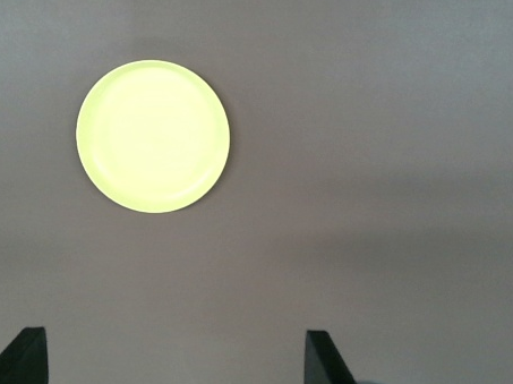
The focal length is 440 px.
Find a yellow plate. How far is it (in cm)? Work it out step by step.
Position in the image: (153, 129)
Edges: (98, 81), (207, 190)
Size in the image = √((207 − 98)² + (190 − 81)²) = 154 px
True size ≈ 18.4 cm
Distance from the camera = focal length × true size ÷ size in the image = 440 × 18.4 ÷ 154 = 52.6 cm
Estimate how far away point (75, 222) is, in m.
0.567
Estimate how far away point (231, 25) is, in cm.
51.4
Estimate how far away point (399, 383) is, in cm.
60.2
